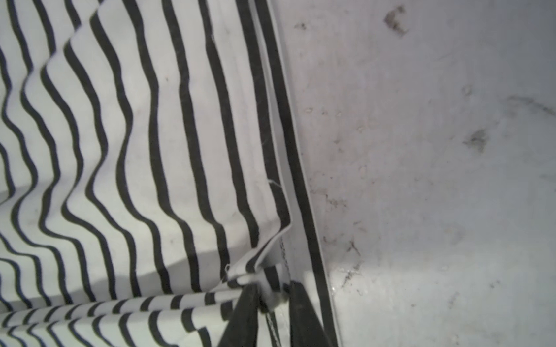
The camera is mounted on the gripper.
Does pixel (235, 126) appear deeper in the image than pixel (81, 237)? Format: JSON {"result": false}
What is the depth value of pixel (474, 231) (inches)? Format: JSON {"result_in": 3.8}
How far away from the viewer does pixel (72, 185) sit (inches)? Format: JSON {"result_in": 4.8}
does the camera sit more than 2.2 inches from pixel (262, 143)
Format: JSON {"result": true}
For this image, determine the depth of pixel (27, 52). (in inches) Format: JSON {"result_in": 4.5}
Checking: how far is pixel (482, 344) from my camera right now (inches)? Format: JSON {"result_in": 4.1}
